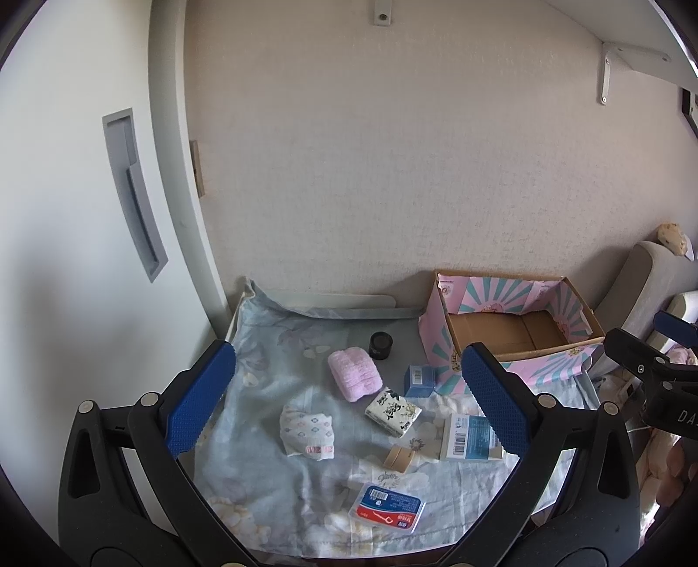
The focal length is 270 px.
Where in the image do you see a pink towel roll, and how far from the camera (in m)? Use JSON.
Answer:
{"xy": [353, 374], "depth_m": 0.377}

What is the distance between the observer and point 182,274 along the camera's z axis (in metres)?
0.39

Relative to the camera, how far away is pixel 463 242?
408 millimetres

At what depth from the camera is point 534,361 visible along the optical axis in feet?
1.07

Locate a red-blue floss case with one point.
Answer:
[388,513]

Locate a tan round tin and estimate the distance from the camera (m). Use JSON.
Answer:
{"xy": [399, 457], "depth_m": 0.299}

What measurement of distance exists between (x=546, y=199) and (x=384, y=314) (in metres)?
0.37

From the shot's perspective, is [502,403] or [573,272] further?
[573,272]

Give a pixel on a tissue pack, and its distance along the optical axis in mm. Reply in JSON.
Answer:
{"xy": [392, 412], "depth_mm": 349}

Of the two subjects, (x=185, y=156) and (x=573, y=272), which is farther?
(x=573, y=272)

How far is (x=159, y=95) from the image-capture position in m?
0.23

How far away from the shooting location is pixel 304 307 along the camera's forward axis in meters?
0.51

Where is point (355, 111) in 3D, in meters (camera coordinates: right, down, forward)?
(0.004, -0.214, 0.300)

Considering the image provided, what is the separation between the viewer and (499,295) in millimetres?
463

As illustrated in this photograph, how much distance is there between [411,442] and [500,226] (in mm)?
362

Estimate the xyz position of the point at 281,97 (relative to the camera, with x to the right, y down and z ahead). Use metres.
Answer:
(-0.092, -0.234, 0.284)

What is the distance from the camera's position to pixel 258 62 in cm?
24.8

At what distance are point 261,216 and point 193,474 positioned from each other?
0.41 meters

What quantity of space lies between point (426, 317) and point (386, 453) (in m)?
0.24

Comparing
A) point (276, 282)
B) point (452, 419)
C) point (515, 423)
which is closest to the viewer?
point (515, 423)

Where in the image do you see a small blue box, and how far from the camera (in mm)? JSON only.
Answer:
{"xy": [419, 380], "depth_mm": 373}

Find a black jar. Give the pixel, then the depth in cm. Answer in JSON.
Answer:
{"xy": [381, 345], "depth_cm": 43.6}

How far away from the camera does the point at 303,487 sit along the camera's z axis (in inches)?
10.73
